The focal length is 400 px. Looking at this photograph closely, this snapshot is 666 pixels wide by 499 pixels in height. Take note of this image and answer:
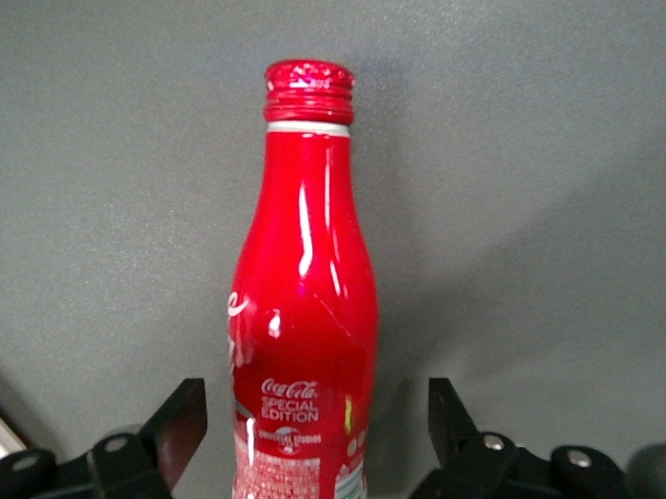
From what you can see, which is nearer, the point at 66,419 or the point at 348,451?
the point at 348,451

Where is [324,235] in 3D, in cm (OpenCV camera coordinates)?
(-0.4, -0.4, 11.8)

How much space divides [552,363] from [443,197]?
81 millimetres

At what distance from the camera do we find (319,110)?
11.7 cm

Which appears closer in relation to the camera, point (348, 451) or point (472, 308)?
point (348, 451)

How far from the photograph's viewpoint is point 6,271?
6.68 inches

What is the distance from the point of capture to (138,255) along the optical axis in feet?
0.538

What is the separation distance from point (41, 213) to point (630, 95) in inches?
9.06

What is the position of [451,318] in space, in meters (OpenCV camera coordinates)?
(0.045, 0.027, 0.160)

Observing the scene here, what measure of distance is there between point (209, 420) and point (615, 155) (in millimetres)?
194

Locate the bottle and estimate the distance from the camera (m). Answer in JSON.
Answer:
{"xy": [303, 333], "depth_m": 0.114}

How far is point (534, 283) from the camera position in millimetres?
155

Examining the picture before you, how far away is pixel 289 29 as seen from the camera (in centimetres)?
14.4

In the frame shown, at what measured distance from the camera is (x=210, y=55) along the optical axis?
0.148 m

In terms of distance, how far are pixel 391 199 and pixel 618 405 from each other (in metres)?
0.125

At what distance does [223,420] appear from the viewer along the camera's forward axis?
0.575ft

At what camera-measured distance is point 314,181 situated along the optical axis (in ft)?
0.387

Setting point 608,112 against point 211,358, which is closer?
point 608,112
